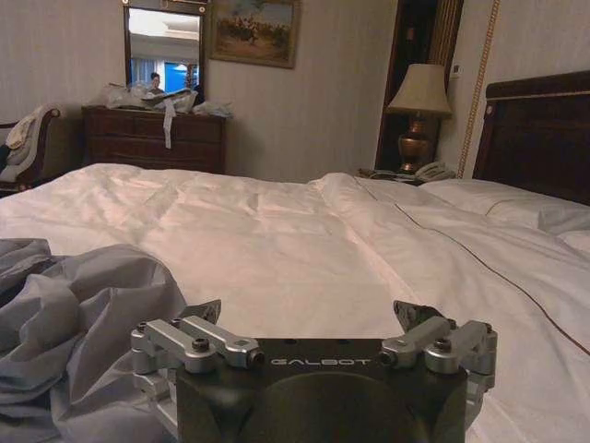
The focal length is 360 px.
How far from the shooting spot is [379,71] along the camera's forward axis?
3692 mm

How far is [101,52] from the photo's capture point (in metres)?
3.322

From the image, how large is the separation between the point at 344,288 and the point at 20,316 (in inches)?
19.34

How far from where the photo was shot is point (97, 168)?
63.36 inches

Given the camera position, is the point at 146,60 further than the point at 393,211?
Yes

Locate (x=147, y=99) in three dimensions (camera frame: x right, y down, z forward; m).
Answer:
(-1.234, -1.076, 3.090)

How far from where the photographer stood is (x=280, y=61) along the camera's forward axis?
3.539m

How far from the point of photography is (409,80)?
2.422 metres

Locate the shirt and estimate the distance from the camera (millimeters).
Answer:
(75, 314), 380 millimeters

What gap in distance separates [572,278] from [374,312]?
0.367 m

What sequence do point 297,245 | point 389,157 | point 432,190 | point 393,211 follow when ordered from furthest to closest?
point 389,157 → point 432,190 → point 393,211 → point 297,245

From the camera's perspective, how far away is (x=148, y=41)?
330.1cm

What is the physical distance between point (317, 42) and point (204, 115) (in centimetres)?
139.0

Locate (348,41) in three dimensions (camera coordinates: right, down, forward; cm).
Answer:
(58.4, -181.6, 357.5)

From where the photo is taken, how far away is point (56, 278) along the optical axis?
0.432 meters

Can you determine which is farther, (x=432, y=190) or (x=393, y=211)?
(x=432, y=190)

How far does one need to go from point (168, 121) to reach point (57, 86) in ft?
4.140

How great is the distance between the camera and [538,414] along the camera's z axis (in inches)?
15.05
